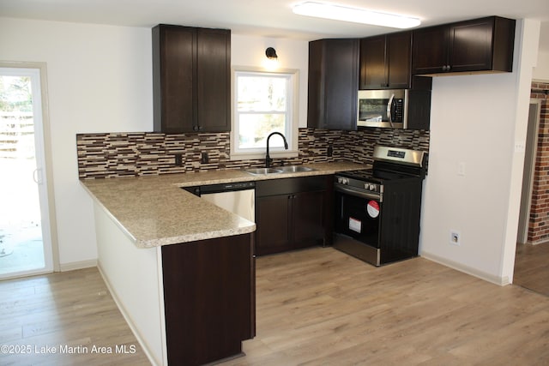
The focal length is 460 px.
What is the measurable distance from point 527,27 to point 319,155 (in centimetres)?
262

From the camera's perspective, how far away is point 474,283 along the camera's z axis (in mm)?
4203

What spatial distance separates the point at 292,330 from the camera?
327cm

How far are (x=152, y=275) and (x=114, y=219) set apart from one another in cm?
54

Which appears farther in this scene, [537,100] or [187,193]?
[537,100]

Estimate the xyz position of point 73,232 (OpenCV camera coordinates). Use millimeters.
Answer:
(-1944, 481, 4457)

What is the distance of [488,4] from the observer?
11.0 feet

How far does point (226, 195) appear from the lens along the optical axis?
451 cm

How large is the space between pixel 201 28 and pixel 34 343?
3010 millimetres

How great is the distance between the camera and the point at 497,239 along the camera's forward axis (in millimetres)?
4180

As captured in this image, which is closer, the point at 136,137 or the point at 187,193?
the point at 187,193

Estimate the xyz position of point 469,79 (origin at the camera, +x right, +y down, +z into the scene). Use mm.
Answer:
(1812, -964, 4281)

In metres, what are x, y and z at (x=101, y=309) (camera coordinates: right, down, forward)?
(-1.36, 0.99, 3.62)

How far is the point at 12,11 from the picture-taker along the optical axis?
3.67 meters

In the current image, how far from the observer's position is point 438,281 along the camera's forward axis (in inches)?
167

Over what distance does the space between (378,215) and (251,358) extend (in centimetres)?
214

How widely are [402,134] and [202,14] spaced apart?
2512 millimetres

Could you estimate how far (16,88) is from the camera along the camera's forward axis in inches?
161

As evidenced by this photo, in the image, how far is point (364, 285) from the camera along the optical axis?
4109mm

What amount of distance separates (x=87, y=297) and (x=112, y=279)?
250 millimetres

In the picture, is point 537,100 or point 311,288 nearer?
point 311,288
